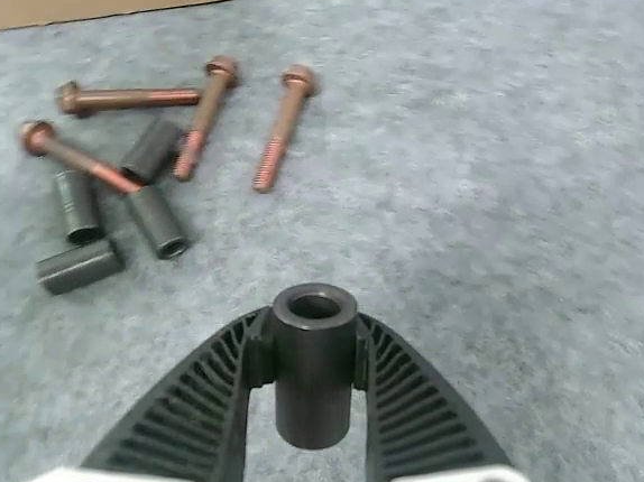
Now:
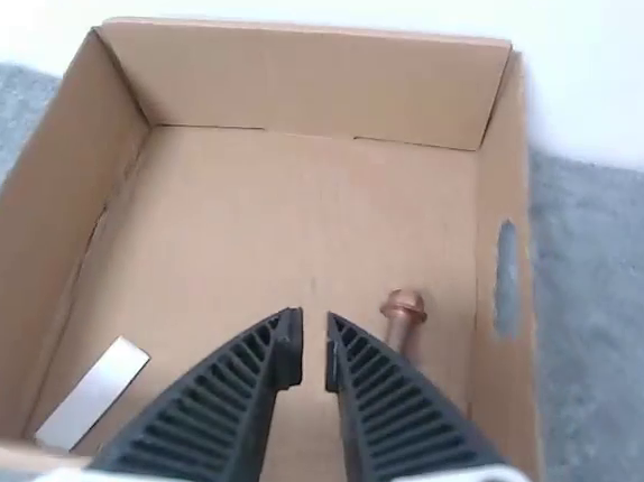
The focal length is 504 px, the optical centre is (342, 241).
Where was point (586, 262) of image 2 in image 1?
out of view
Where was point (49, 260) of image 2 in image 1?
out of view
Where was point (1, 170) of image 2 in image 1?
out of view
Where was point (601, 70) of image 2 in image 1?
out of view
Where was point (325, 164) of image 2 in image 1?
out of view
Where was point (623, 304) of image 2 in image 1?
out of view
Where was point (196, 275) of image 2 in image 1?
out of view
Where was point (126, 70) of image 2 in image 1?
out of view
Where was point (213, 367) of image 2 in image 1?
on the gripper
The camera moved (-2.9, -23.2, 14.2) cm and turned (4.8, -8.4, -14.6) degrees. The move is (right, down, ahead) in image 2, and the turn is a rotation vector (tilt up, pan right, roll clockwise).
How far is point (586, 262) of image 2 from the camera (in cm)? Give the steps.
Match in image 1: out of view, so can't triangulate
Depth ~ 24.1 cm
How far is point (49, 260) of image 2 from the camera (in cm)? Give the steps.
Match in image 1: out of view, so can't triangulate
Depth ~ 21.8 cm
